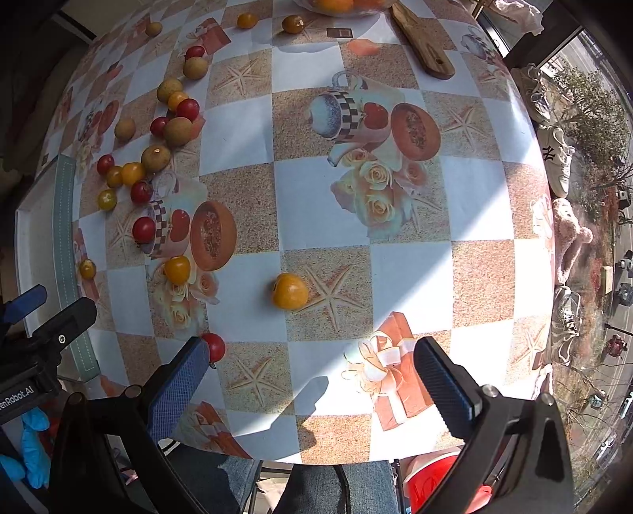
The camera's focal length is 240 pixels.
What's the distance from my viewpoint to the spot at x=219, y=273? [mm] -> 174 millimeters
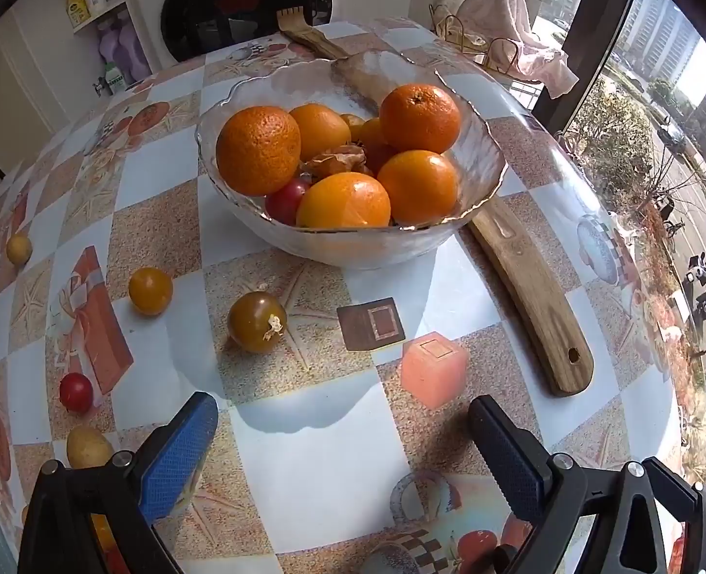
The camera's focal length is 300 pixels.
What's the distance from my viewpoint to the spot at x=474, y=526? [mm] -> 88 millimeters
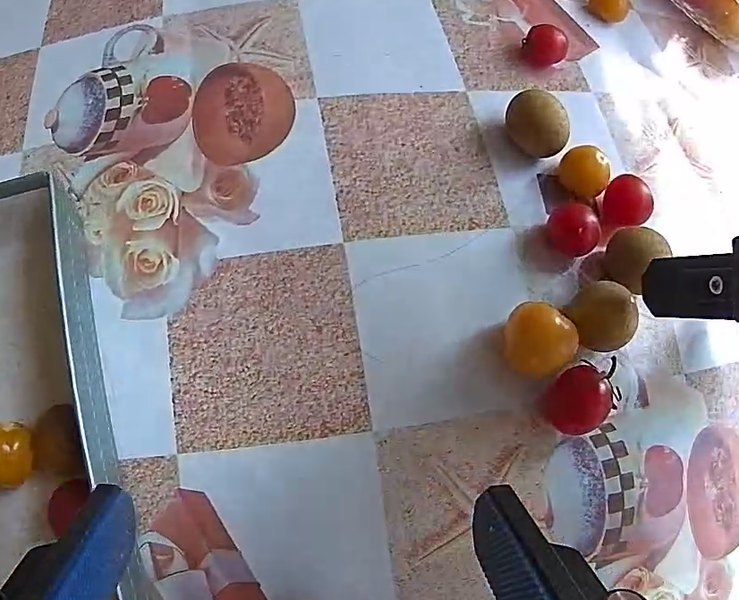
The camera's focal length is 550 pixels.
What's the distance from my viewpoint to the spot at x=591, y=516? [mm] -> 173 millimeters
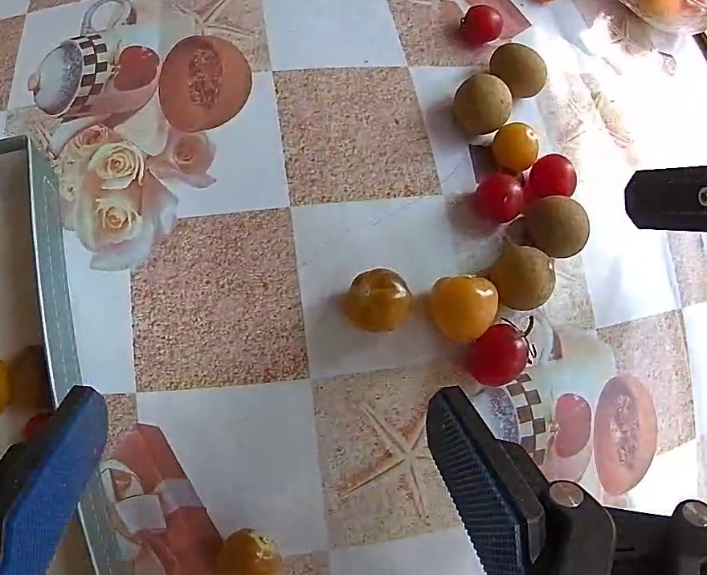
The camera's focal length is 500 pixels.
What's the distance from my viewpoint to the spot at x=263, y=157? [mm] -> 193 millimeters
